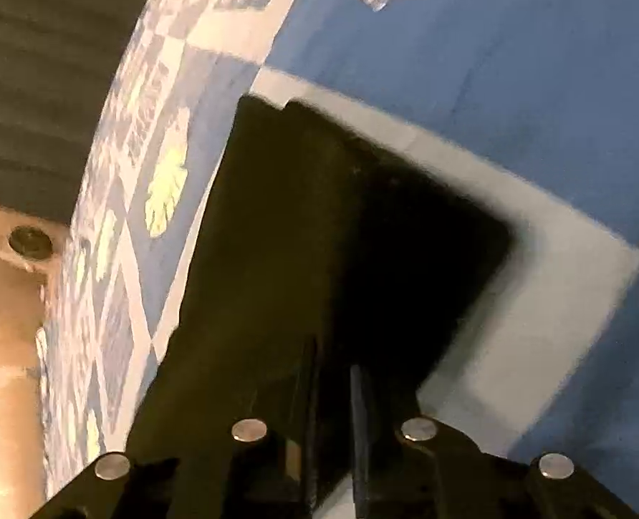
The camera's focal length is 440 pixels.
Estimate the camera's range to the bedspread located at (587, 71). 9.5 cm
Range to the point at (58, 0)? 214.1 cm
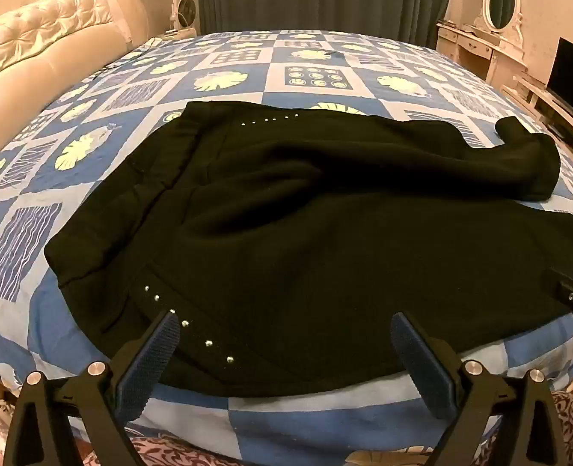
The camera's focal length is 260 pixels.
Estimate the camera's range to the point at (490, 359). 14.7 cm
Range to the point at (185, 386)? 14.1 cm
